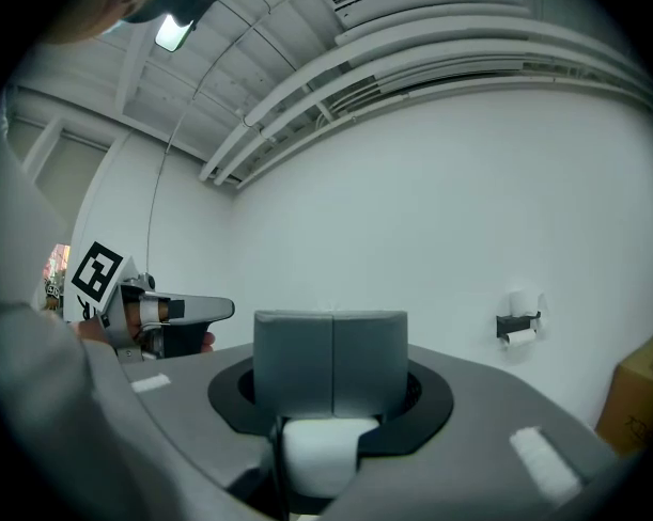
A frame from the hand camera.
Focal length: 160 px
Question: Please compare the spot at pixel x=317, y=178 and the spot at pixel x=438, y=283 and say which is nearer to the camera.
[A] the spot at pixel x=438, y=283 [B] the spot at pixel x=317, y=178
Answer: A

Question: Please compare the spot at pixel x=219, y=266 and the spot at pixel x=425, y=290 and say which is nearer to the camera.
[A] the spot at pixel x=425, y=290 [B] the spot at pixel x=219, y=266
Answer: A

Question: The spot at pixel x=438, y=283 to the spot at pixel x=219, y=266, how far?
[A] 772 millimetres [B] 1223 millimetres [C] 1937 millimetres
Answer: C

Question: Can you estimate how far the spot at pixel x=425, y=290 is from the spot at pixel x=317, y=178?
[A] 542 millimetres [B] 1007 millimetres
Answer: B

